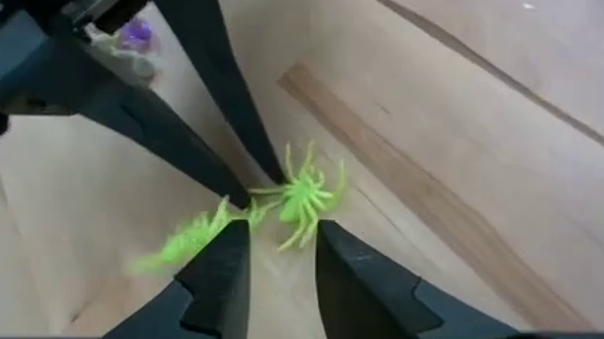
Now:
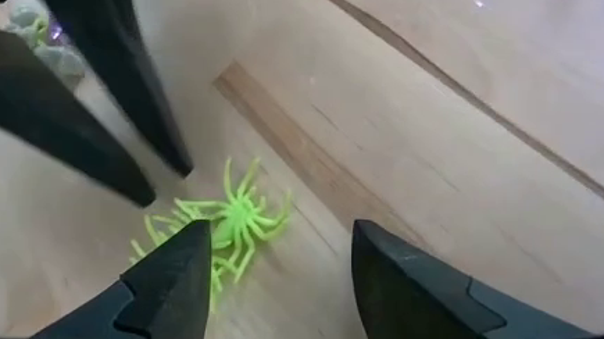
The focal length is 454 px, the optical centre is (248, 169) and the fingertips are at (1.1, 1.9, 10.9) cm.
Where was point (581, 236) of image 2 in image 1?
out of view
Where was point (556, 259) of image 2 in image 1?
out of view
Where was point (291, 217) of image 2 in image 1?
[351, 193]
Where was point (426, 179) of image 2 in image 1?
[482, 164]
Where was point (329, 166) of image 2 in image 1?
[389, 151]
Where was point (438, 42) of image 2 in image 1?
[489, 41]
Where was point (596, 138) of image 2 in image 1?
out of view
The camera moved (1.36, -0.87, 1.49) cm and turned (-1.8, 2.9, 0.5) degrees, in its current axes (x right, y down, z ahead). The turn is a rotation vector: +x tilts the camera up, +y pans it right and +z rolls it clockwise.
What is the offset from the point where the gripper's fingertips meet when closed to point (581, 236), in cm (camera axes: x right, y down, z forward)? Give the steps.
Match in image 1: out of view, so can't triangulate
Depth ~ 9.2 cm
Right of the camera = (x - centre x) * depth / focal length = (581 - 248) * 9.2 / 454 = 6.7 cm
Down from the camera = (y - centre y) * depth / focal length = (236 - 169) * 9.2 / 454 = 1.4 cm
Offset = (right, down, depth) - fingertips = (6.7, 1.4, 9.2) - (1.1, 1.9, 10.9) = (5.6, -0.5, -1.7) cm
Would the fingertips close on that exact spot? no
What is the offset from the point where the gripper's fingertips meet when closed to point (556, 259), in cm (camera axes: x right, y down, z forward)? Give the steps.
Match in image 1: out of view, so can't triangulate
Depth ~ 9.3 cm
Right of the camera = (x - centre x) * depth / focal length = (556 - 248) * 9.3 / 454 = 6.3 cm
Down from the camera = (y - centre y) * depth / focal length = (259 - 169) * 9.3 / 454 = 1.8 cm
Offset = (right, down, depth) - fingertips = (6.3, 1.8, 9.3) - (1.1, 1.9, 10.9) = (5.2, -0.1, -1.6) cm
Would the fingertips close on that exact spot? no
